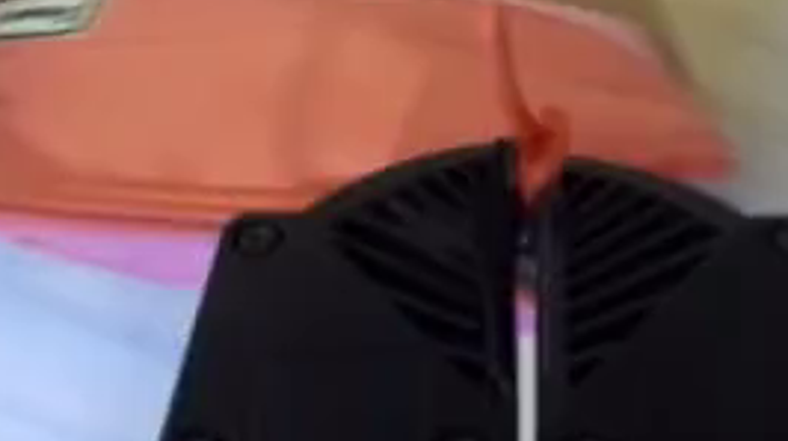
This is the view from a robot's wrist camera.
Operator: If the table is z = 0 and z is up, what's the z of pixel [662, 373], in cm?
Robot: About 18.9 centimeters.
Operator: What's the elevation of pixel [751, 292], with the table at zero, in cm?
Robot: About 17.5 centimeters.
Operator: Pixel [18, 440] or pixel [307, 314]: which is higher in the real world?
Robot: Pixel [307, 314].
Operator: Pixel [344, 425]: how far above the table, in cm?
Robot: About 19.8 centimeters.
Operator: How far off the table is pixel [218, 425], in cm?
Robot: About 19.9 centimeters.
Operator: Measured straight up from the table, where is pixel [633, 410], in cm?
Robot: About 19.4 centimeters.
